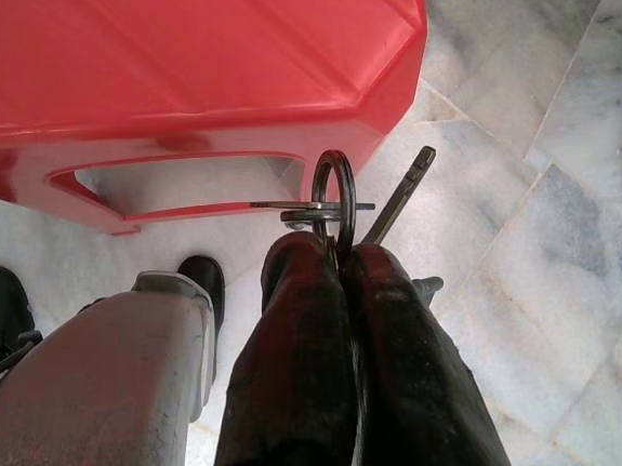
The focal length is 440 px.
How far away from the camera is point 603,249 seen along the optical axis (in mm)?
709

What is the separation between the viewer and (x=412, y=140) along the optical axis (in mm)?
661

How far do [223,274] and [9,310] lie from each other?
27.9 centimetres

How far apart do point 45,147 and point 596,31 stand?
2.661 feet

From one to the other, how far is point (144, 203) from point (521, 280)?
0.581m

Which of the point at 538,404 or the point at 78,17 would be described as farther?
the point at 538,404

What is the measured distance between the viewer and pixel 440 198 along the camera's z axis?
0.668m

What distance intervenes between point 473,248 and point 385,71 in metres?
0.524

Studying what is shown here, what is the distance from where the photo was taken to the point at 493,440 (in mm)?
57

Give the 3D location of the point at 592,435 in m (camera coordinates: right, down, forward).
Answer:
(0.458, 0.330, 0.718)

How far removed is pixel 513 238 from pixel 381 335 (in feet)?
2.277

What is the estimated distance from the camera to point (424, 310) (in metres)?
0.068

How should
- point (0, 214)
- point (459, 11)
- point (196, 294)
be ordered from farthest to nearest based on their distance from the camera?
point (459, 11) > point (0, 214) > point (196, 294)

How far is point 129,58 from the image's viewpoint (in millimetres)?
195

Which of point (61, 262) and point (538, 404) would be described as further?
point (538, 404)

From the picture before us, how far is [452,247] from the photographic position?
2.206 feet

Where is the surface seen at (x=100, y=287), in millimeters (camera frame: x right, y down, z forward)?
(-294, 75, 602)

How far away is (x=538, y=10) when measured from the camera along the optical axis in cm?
68.7

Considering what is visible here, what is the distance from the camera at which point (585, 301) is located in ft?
2.322

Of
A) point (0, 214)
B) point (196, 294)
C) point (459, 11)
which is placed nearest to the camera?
point (196, 294)

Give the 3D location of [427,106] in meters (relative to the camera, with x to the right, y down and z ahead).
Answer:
(0.176, -0.192, 0.663)

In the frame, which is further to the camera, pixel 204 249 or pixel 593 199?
pixel 593 199

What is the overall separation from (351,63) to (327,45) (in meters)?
0.014
